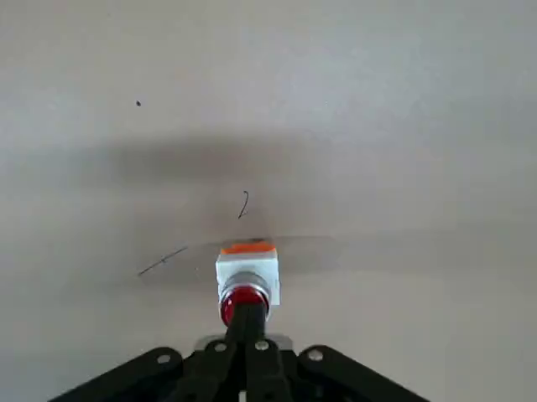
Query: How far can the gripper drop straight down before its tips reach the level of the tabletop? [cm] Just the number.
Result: 8.8
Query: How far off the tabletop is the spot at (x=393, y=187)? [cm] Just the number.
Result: 0.0
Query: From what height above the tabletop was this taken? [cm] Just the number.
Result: 22.6
